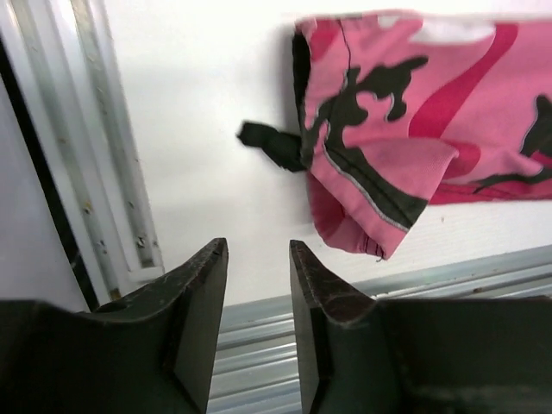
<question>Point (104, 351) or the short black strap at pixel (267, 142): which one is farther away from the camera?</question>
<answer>The short black strap at pixel (267, 142)</answer>
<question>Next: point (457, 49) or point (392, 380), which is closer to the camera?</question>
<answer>Point (392, 380)</answer>
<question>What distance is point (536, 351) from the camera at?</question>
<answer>3 centimetres</answer>
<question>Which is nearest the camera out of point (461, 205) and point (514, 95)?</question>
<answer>Point (514, 95)</answer>
